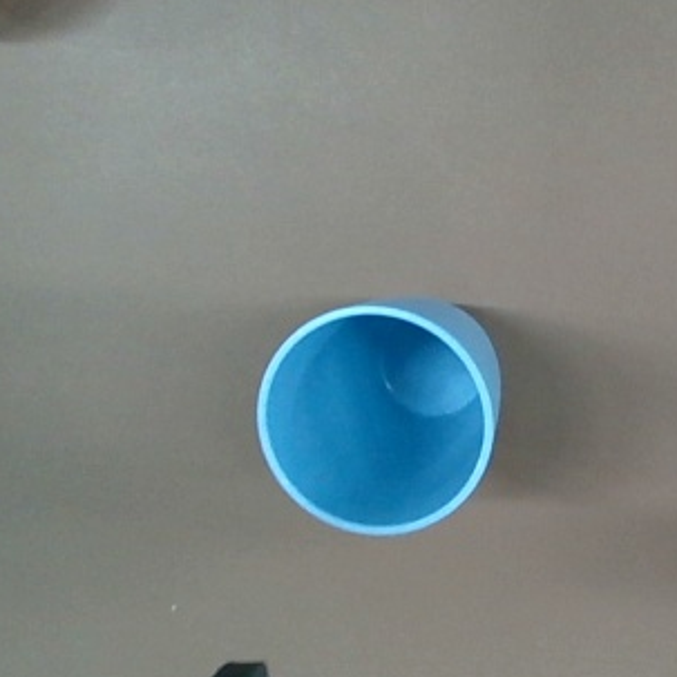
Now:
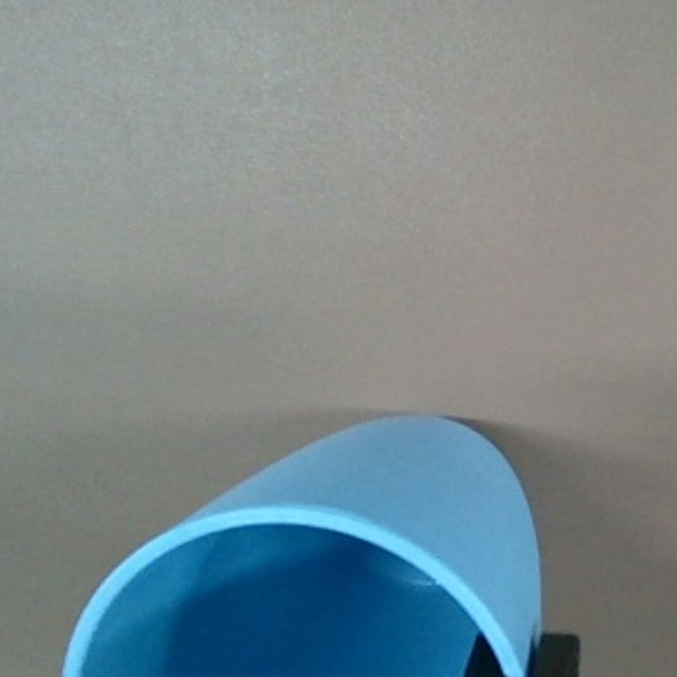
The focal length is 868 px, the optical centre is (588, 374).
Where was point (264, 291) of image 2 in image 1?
[343, 252]
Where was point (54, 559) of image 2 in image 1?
[211, 426]
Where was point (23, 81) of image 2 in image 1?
[189, 124]
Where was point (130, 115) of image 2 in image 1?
[257, 143]
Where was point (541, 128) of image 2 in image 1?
[513, 147]
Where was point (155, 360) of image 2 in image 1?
[275, 297]
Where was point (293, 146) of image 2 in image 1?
[360, 161]
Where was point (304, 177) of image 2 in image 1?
[367, 180]
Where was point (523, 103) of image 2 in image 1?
[502, 132]
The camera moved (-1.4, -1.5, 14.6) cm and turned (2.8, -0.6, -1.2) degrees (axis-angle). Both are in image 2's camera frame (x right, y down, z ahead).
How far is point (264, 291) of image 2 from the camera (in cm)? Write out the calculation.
Match in image 1: (343, 252)
Lens distortion: small
With the camera's turn undone = (343, 252) rotated by (-2.8, 0.6, 1.2) degrees = (356, 290)
Disparity in x = 356 - 264 = 92 px
Pixels from centre = 356 - 588 = -232 px
Depth = (focal length * move right - pixels from centre * move ahead) / disparity = (868 * (-1.4) - (-232) * 14.6) / 92 = (-1215.2 - (-3387.2)) / 92 = 2172 / 92 = 23.6 cm
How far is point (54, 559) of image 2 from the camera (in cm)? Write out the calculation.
Match in image 1: (211, 426)
Lens distortion: too large to triangulate
Depth by eye ≈ 25.1 cm
